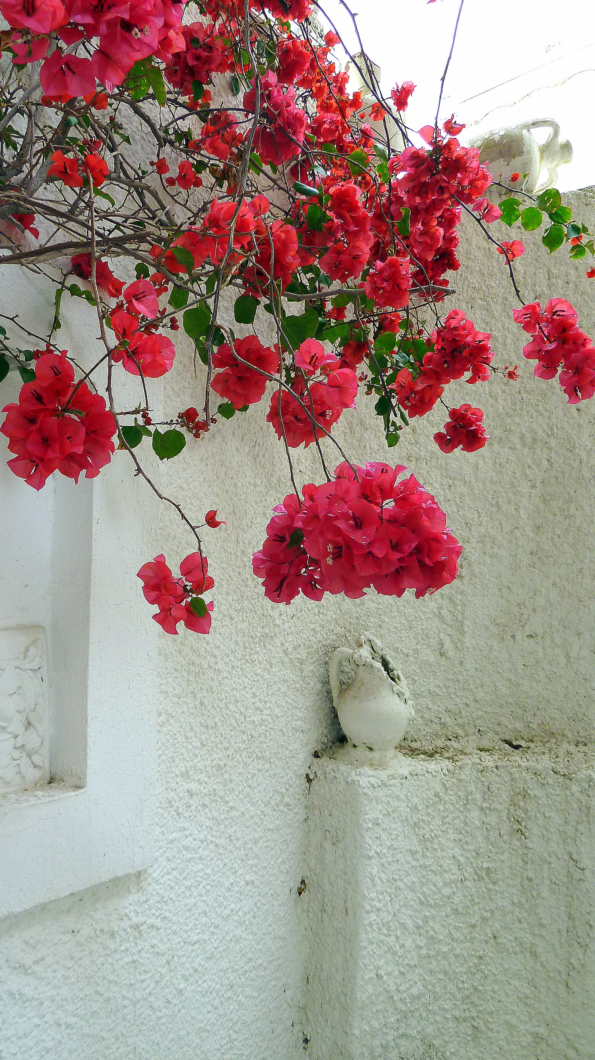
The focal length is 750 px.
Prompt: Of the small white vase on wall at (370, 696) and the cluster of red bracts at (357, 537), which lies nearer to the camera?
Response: Pretty sure it's the cluster of red bracts.

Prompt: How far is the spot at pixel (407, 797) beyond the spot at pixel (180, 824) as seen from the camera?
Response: 0.8 ft more distance.

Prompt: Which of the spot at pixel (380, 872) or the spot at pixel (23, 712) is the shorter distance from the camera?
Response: The spot at pixel (23, 712) is nearer the lens.

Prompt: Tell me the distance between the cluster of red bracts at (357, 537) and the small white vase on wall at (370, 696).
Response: approx 2.6 ft

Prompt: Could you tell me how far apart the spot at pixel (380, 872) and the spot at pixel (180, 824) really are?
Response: I get 1.4 ft.

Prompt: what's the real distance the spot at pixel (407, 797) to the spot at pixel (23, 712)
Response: It comes to 2.5 ft.

